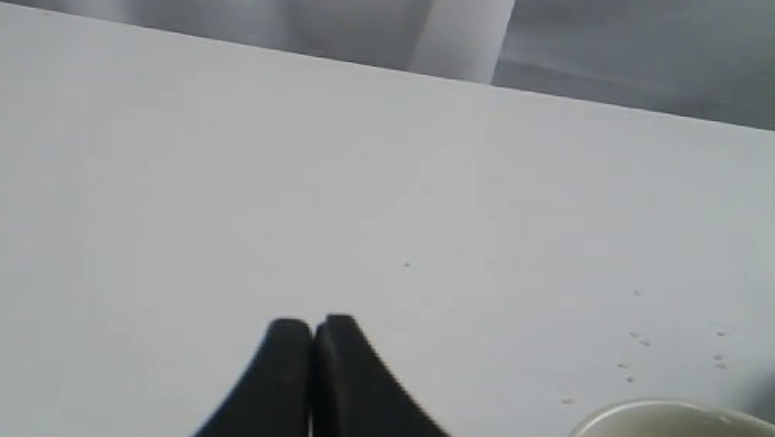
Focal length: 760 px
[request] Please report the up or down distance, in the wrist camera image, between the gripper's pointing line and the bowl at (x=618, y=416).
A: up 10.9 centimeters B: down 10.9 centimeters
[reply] B
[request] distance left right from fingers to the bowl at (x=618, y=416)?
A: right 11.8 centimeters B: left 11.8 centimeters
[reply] A
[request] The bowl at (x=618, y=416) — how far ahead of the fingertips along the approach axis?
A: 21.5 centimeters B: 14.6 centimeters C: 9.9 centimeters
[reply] B
